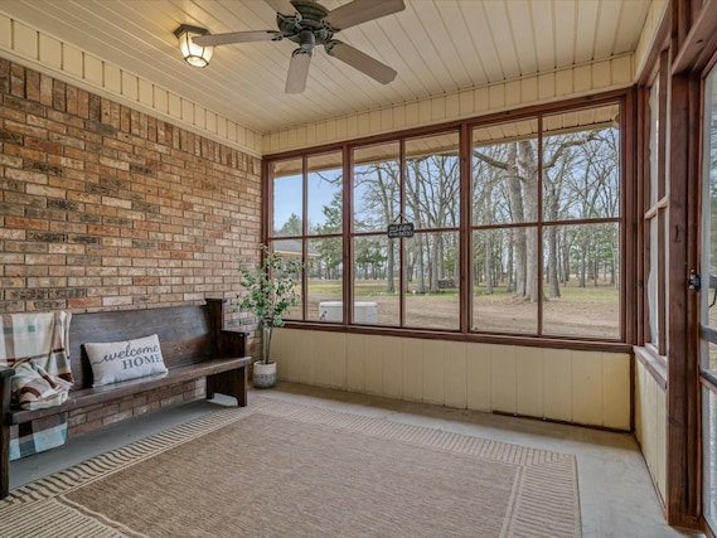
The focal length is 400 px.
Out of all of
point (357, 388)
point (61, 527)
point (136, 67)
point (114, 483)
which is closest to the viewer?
point (61, 527)

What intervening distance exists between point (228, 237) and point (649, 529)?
4.26 meters

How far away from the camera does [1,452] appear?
7.83 ft

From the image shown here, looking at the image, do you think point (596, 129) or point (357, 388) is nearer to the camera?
point (596, 129)

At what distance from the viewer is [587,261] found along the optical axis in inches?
138

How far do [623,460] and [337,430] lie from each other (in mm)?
2090

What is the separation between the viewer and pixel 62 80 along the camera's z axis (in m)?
3.13

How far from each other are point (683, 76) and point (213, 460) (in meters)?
3.60

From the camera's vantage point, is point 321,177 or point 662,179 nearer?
point 662,179

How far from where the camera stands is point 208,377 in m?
4.16

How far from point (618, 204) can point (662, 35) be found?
4.21ft

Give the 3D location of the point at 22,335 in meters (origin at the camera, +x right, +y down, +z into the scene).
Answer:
(-2.30, 0.46, 2.82)

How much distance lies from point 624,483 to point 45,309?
4109 mm

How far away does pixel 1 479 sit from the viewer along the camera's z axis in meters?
2.37

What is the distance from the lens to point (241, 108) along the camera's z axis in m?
4.32

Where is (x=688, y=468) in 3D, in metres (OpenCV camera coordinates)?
(1.68, 1.01, 1.98)

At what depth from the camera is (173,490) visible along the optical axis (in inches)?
95.0

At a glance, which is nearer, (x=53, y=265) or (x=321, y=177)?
(x=53, y=265)

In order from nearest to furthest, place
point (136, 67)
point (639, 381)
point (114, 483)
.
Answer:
point (114, 483) → point (639, 381) → point (136, 67)

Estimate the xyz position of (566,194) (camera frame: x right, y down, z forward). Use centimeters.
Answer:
(186, -66, 352)

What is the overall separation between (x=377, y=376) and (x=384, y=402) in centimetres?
31

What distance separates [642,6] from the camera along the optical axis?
2558mm

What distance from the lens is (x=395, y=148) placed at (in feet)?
14.2
